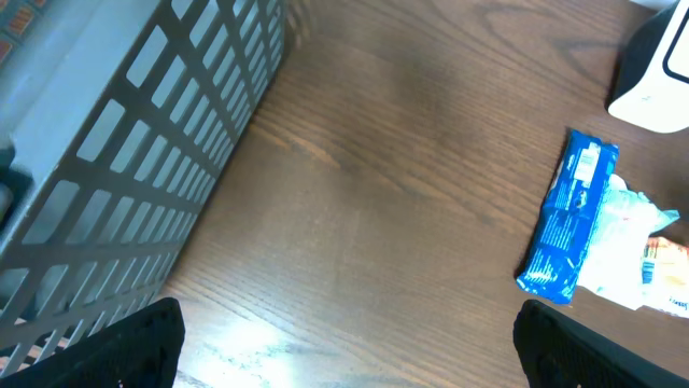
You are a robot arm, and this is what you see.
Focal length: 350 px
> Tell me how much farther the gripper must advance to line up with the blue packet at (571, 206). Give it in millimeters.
261
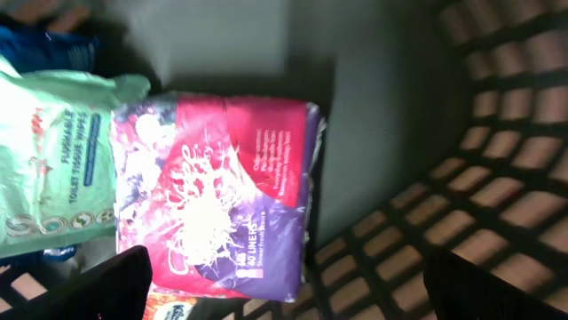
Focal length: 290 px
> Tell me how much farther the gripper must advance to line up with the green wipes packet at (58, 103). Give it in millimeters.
89
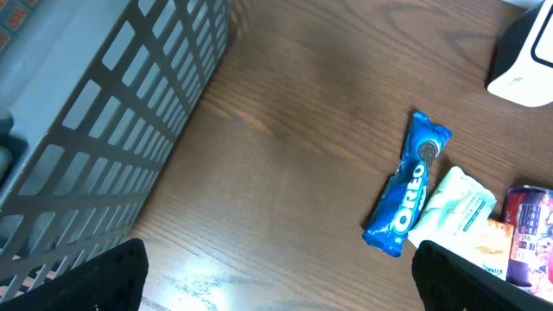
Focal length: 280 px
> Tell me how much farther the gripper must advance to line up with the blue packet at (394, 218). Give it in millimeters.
203
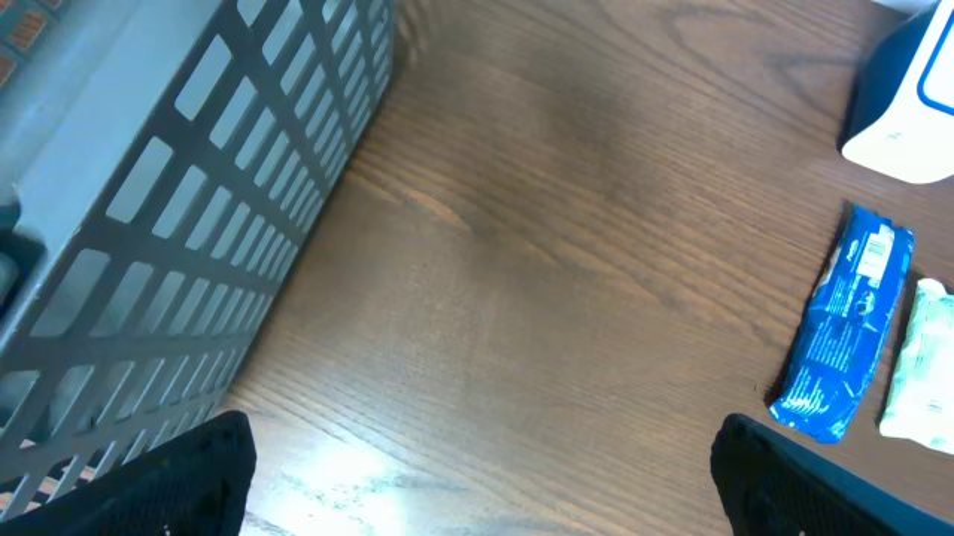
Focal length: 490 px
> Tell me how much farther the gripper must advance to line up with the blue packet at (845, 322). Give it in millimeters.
249
